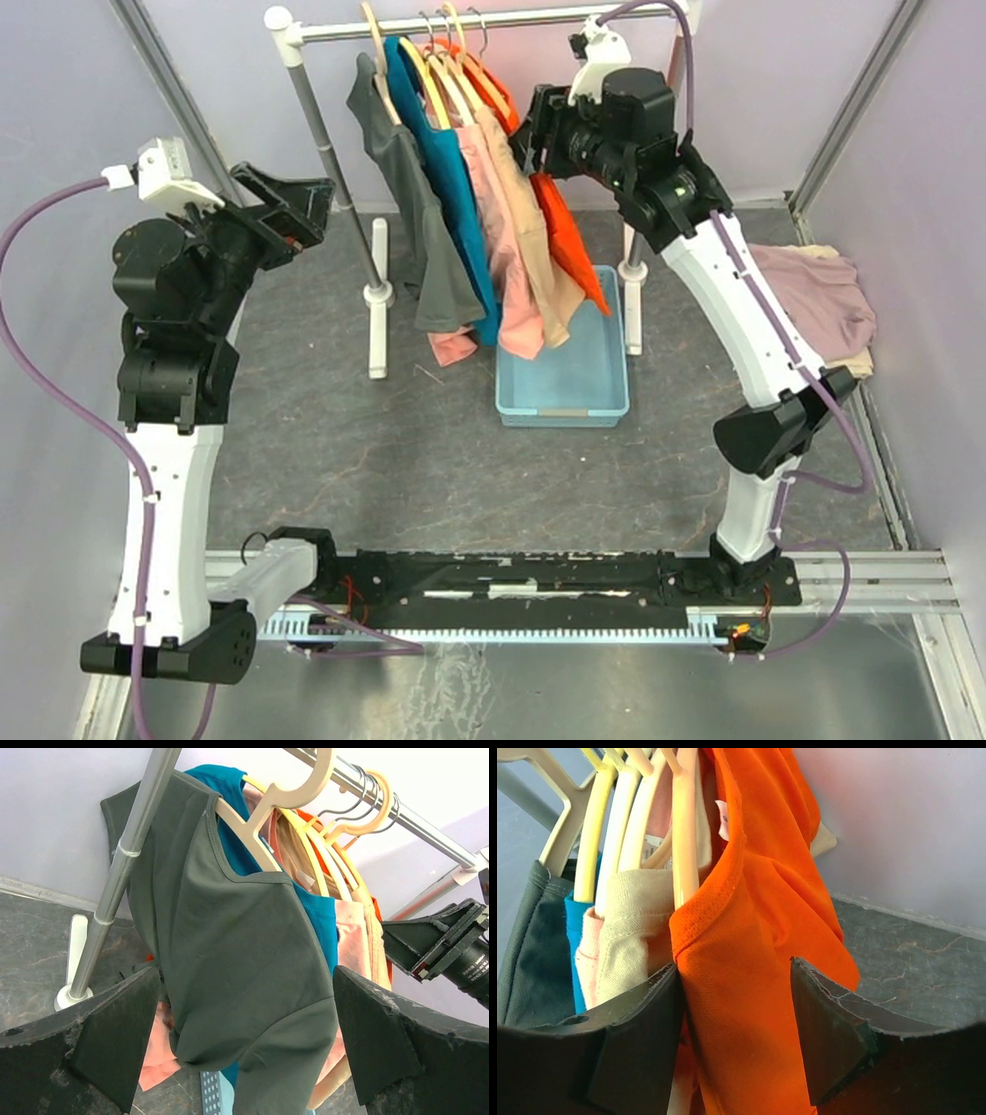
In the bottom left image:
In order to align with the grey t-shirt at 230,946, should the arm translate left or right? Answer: left
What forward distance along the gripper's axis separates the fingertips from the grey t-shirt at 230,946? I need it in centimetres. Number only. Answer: 11.9
